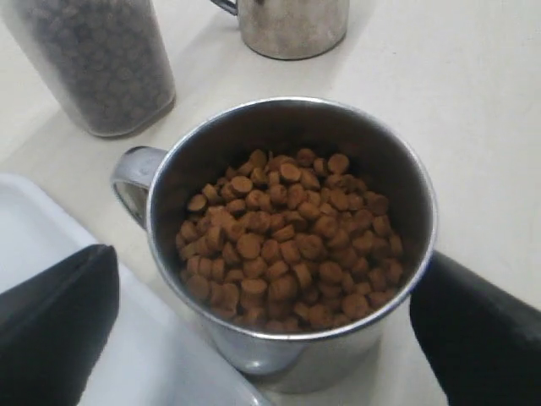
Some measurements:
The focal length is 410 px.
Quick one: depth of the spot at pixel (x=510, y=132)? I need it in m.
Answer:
roughly 0.227m
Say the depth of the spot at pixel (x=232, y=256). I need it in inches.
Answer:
roughly 4.9in
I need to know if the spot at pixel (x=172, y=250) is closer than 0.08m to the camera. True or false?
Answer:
false
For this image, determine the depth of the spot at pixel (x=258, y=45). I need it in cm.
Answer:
roughly 27.8cm
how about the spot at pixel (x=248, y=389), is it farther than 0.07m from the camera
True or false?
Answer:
true
